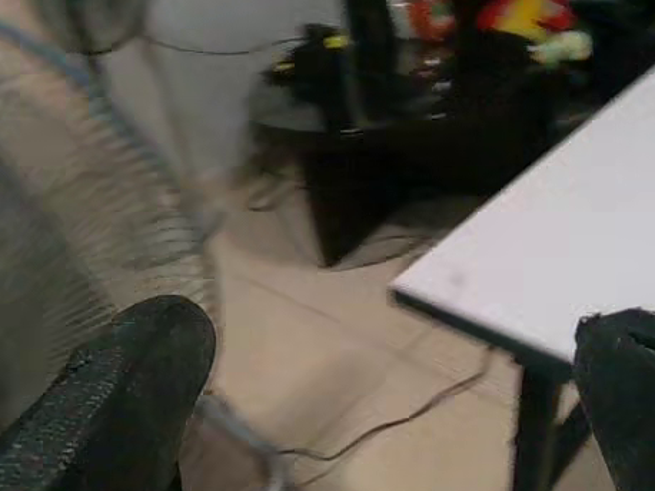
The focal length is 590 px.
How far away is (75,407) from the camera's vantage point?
0.07m

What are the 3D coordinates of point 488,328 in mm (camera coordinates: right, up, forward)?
(97, -50, 348)

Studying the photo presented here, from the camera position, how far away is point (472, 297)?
0.37 m

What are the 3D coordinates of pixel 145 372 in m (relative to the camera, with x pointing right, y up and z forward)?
(-0.023, -0.016, 0.074)

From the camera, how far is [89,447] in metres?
0.06

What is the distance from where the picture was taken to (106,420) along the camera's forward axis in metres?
0.07

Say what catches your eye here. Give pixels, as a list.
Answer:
- cable [383,427]

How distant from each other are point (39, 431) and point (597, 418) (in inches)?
3.09

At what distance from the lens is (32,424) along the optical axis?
2.39 inches

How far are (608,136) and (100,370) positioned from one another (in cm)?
50.2

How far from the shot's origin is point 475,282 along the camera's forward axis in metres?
0.38

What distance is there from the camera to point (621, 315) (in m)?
0.09

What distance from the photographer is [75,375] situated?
0.07 m

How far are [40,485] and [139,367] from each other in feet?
0.07
